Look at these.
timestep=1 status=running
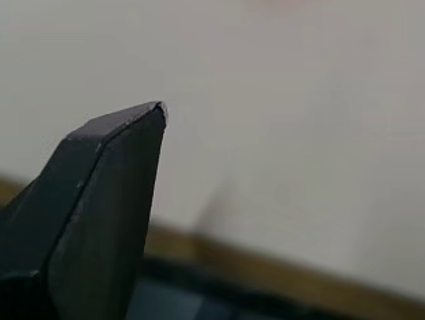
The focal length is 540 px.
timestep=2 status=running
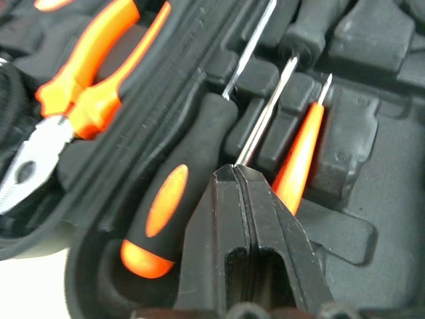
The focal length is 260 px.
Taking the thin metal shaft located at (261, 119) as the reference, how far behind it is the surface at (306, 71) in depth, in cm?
It's 2.0 centimetres farther away.
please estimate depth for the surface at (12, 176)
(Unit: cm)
Roughly 11.4 centimetres from the viewpoint.
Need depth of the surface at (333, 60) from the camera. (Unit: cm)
Its depth is about 13.0 centimetres.
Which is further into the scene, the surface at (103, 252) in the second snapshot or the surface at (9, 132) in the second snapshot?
The surface at (9, 132) in the second snapshot, by depth.
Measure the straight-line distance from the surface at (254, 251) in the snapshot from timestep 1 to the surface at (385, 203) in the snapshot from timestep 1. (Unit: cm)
Somewhere around 3.7 centimetres.
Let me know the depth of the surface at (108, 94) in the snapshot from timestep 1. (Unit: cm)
About 17.8 centimetres.
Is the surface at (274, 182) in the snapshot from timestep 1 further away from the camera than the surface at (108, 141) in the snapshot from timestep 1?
Yes
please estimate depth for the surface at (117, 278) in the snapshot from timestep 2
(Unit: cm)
Roughly 9.9 centimetres.
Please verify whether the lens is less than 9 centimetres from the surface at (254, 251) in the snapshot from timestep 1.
No
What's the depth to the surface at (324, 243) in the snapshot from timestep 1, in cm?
I'd say 13.2 centimetres.
